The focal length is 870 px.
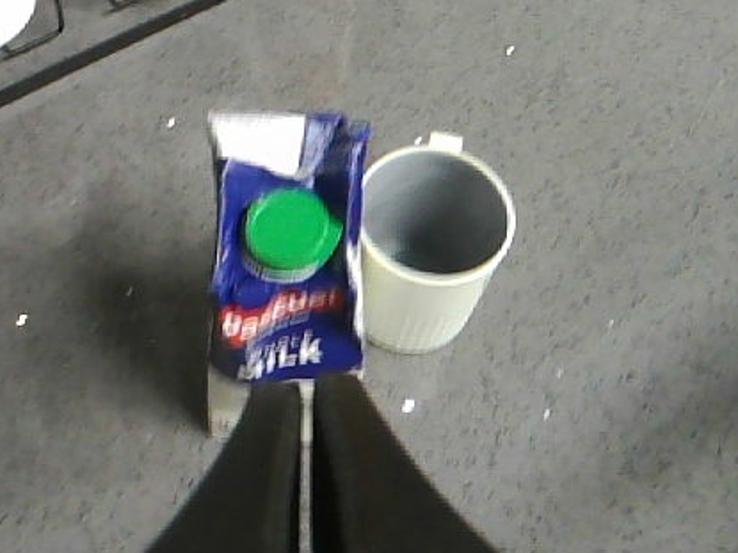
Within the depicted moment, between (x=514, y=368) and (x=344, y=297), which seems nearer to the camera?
(x=344, y=297)

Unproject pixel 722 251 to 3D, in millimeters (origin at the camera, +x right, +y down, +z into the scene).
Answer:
(217, -16, 550)

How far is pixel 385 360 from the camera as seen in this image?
51.5 centimetres

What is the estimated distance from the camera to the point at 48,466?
469mm

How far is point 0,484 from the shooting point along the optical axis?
46.3cm

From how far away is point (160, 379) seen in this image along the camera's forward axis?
49.8 cm

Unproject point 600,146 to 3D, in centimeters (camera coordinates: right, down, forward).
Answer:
(15.3, -8.6, 58.3)

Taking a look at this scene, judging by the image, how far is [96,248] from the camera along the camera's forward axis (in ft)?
1.752

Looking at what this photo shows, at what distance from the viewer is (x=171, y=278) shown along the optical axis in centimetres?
52.9

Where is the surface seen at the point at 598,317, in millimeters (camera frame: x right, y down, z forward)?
(135, 23, 525)

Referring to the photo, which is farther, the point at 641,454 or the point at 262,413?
the point at 641,454

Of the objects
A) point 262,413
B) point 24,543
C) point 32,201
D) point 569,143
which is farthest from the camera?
point 569,143

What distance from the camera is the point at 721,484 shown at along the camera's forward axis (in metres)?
0.483

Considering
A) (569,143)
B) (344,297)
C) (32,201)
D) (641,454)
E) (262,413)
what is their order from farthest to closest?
(569,143) > (32,201) > (641,454) > (344,297) > (262,413)

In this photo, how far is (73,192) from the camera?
55.1cm

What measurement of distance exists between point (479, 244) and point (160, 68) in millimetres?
280

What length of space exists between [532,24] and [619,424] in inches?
11.77

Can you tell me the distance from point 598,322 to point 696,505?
0.109 metres

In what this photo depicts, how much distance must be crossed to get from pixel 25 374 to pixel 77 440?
0.051 meters

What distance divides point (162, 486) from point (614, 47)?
42.6 centimetres

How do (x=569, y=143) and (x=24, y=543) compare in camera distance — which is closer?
(x=24, y=543)

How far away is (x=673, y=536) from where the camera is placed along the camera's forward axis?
470mm
